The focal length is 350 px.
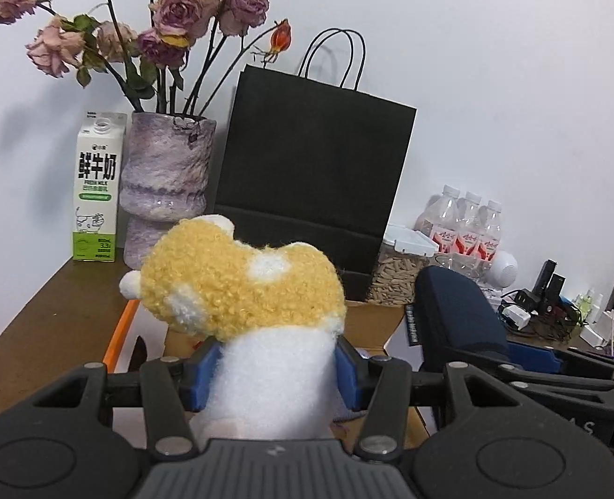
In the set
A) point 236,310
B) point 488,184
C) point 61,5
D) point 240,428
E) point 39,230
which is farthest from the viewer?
point 488,184

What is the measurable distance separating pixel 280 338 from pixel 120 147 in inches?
17.62

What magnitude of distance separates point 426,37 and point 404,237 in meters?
0.377

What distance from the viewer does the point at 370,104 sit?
0.462 m

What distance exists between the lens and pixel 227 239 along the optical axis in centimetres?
16.0

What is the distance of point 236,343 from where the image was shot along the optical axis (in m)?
0.132

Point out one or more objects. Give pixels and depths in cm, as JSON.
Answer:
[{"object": "brown desk", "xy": [41, 319], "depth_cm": 32.6}, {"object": "black paper bag", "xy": [313, 164], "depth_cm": 48.4}, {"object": "plush toy", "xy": [243, 291], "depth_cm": 14.0}]

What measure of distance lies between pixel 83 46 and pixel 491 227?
0.767 metres

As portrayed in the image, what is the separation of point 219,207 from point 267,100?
165mm

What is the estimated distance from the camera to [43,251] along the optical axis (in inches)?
21.95

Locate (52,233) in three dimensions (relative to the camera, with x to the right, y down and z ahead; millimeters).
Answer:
(-494, -34, 550)

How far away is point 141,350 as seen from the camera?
0.944ft

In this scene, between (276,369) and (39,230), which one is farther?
(39,230)

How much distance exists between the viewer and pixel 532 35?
0.548m

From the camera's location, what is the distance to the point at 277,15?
1.600 feet

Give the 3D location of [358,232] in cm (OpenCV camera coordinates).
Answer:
(7.8, -2.5, 52.3)

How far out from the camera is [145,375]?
0.085 metres
